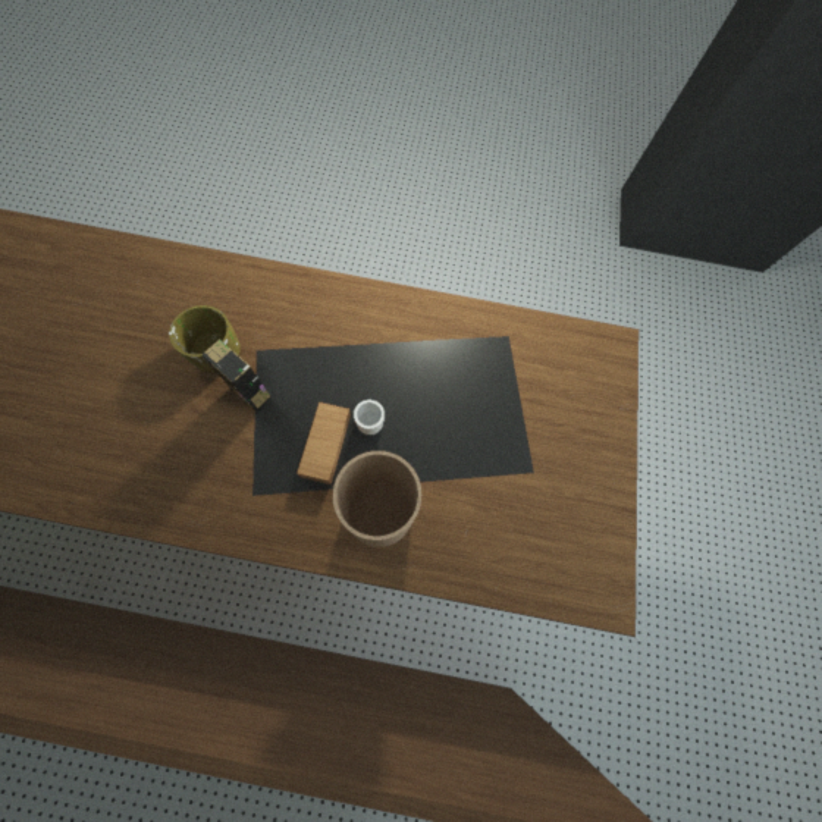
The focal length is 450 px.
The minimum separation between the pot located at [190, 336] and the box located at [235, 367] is 28mm.
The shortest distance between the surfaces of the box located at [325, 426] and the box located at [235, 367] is 99mm.
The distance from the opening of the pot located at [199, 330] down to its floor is 75mm.
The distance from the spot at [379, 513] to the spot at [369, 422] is 168mm.
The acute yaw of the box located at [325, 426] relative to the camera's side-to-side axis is 78°.
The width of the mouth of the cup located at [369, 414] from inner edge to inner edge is 45mm.
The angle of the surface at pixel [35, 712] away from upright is 1°.
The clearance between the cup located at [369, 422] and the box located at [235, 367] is 167mm.
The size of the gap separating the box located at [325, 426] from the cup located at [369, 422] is 13mm.
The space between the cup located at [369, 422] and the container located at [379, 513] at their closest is 83mm.
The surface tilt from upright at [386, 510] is 90°.
